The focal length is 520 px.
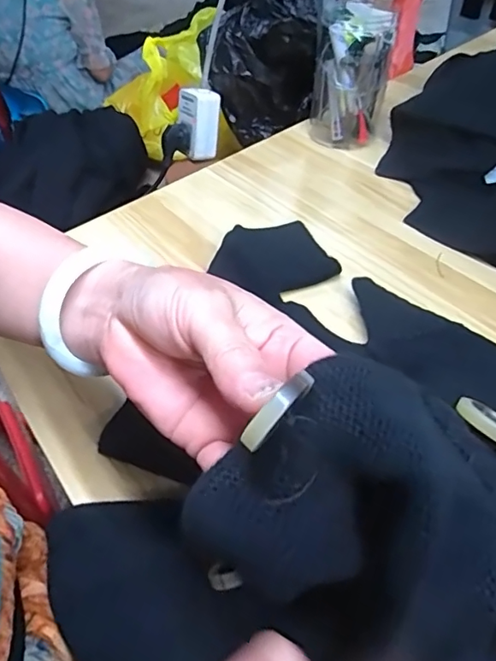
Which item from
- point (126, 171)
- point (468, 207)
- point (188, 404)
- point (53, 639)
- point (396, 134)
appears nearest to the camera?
point (188, 404)

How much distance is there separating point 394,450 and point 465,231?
0.407 metres

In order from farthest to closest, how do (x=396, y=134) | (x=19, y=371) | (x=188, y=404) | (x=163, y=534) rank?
(x=396, y=134), (x=19, y=371), (x=163, y=534), (x=188, y=404)

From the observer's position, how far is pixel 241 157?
0.610 m

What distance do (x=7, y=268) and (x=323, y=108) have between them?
19.16 inches

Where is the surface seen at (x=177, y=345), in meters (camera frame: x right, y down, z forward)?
(-0.027, 0.004, 0.196)

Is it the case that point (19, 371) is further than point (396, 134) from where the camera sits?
No

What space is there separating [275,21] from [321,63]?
94mm

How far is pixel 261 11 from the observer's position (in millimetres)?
590

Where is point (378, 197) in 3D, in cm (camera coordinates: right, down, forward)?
(13.9, -14.8, 56.1)

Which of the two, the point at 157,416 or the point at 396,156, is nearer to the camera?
the point at 157,416

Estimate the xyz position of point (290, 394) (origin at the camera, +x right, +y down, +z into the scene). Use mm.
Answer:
(10, 16, 146)

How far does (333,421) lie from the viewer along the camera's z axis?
0.497 feet

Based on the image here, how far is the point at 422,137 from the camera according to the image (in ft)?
1.852

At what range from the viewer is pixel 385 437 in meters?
0.149

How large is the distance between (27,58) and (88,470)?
1368 millimetres

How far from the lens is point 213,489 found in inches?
6.62

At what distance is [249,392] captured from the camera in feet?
0.538

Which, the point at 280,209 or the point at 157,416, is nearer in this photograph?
the point at 157,416

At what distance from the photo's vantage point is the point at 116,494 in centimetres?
34.9

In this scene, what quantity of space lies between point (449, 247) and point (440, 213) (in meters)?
0.042

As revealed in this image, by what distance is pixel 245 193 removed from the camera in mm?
565

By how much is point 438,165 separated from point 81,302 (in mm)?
444
